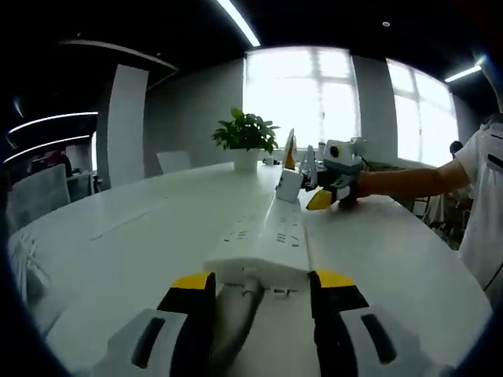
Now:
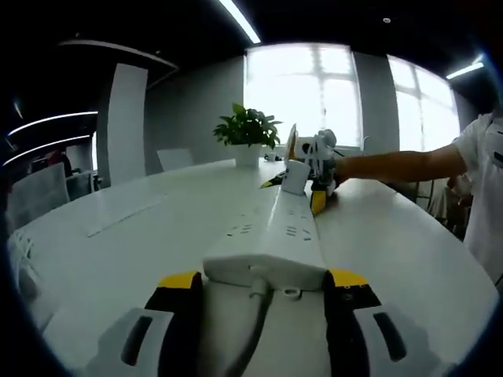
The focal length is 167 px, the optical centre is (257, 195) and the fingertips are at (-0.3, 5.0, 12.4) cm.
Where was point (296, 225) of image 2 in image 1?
[286, 232]
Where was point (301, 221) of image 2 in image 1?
[291, 228]
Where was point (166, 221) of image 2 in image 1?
[167, 225]
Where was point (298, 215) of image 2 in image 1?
[289, 222]
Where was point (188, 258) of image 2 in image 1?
[189, 261]
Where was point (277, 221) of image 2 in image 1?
[269, 228]
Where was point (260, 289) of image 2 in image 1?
[252, 288]
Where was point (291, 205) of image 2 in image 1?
[283, 212]
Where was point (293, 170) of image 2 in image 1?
[287, 178]
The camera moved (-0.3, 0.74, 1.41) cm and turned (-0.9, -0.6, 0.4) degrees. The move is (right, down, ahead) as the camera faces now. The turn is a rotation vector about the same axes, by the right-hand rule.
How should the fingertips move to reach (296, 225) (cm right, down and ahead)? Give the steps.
Same point in image 1: (286, 232)
Lens distortion: small
Without the rotation = (286, 232) rotated by (0.9, 0.6, -0.4) degrees = (288, 229)
Shift in x = 288 - 296 = -8 px, too small to triangulate
Estimated depth: about 15.1 cm
Right of the camera: about 3.6 cm
Down from the camera: about 2.9 cm
From the fingertips = (right, down, depth) - fingertips = (3.6, 2.9, 15.1) - (-0.3, 5.0, 12.4) = (3.9, -2.1, 2.7) cm
Would closing now pinch that exact spot? no
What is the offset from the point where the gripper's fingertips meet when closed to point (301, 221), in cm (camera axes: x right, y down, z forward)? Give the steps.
Same point in image 1: (291, 228)
Lens distortion: small
Without the rotation = (291, 228) rotated by (0.9, 0.6, -0.4) degrees = (293, 225)
Shift in x = 293 - 301 = -8 px, too small to triangulate
Estimated depth: about 16.4 cm
Right of the camera: about 4.4 cm
Down from the camera: about 2.7 cm
From the fingertips = (right, down, depth) - fingertips = (4.4, 2.7, 16.4) - (-0.3, 5.0, 12.4) = (4.7, -2.3, 4.0) cm
Would closing now pinch that exact spot? no
